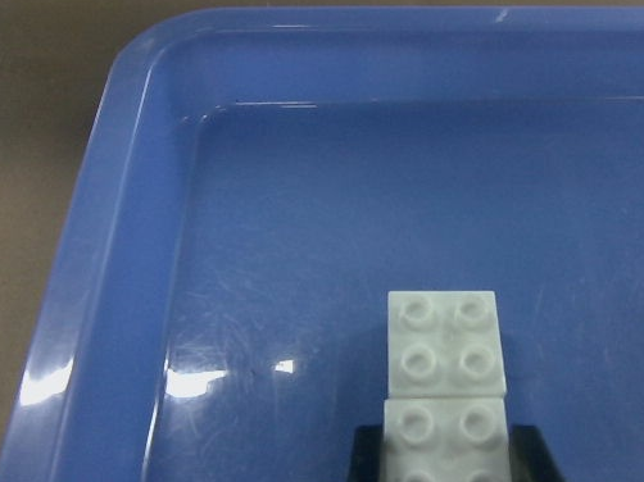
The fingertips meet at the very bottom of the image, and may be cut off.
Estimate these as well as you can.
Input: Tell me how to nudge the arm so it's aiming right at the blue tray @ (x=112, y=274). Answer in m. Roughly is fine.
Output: left 0.10; up 0.05
